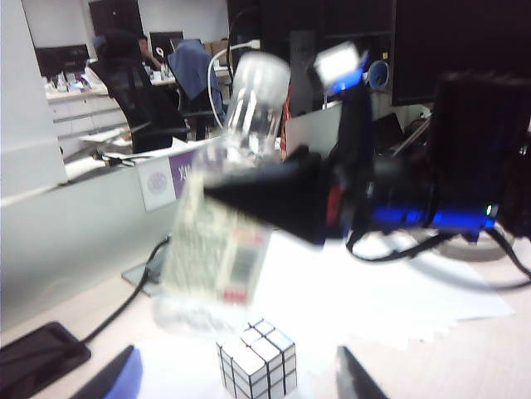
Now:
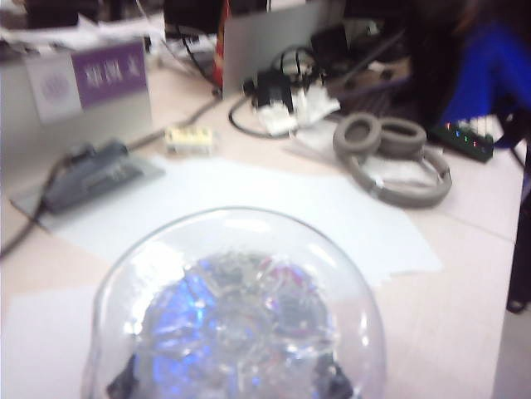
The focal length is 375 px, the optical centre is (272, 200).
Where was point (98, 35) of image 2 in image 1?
[187, 149]
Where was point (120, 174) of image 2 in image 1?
hidden
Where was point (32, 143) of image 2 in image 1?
[139, 227]
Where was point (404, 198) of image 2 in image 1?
[466, 251]
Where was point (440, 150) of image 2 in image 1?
hidden
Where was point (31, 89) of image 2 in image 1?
[140, 185]
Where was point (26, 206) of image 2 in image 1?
[133, 278]
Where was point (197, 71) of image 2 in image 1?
hidden
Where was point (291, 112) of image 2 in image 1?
hidden
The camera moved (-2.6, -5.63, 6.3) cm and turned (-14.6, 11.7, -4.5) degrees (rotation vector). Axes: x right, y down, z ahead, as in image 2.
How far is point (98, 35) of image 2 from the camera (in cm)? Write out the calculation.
Same point in image 1: (187, 149)
Lens distortion: small
Corrected for the turn = (187, 149) rotated by (14.6, -11.7, 4.5) degrees = (100, 27)
Disparity in y = 27 - 35 = -8 px, too small to triangulate
Depth ~ 104.1 cm
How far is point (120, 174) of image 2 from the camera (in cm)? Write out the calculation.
Same point in image 1: hidden, so can't triangulate
Depth ~ 53.6 cm
